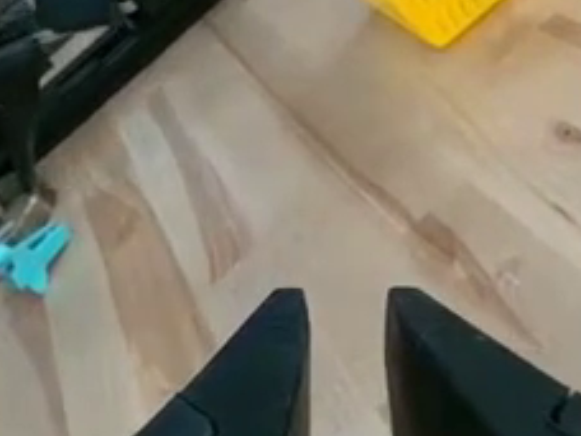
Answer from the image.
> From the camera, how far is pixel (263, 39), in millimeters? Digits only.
548
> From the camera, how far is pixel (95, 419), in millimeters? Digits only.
398
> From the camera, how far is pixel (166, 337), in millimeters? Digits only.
405
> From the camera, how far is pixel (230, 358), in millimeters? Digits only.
84
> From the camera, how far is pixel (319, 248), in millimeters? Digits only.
381
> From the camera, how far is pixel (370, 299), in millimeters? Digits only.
342
